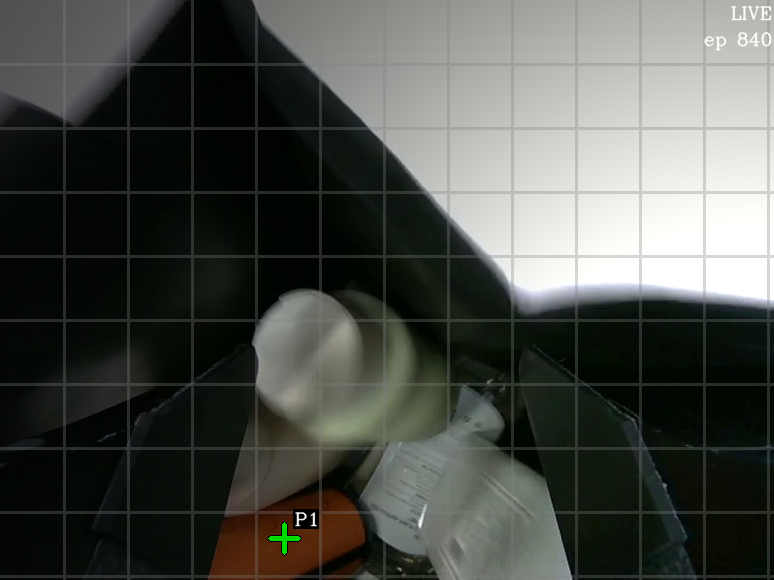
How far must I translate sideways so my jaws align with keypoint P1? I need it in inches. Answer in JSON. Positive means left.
{"left_in": 2.2}
